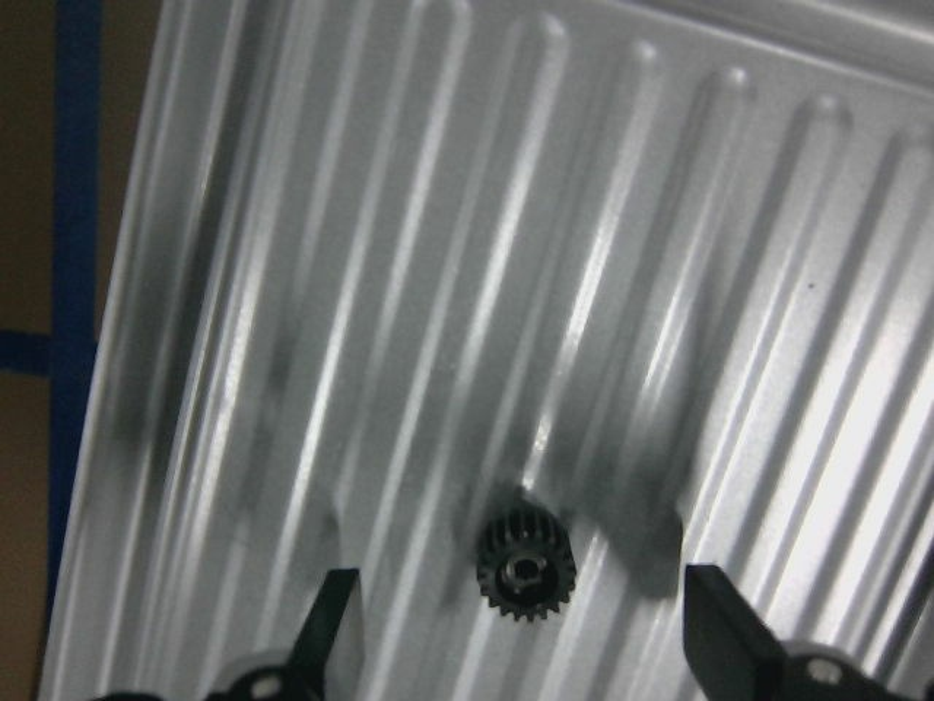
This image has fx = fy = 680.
Nearest to the fingers out of the small dark bearing gear and the ribbed metal tray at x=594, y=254?
small dark bearing gear
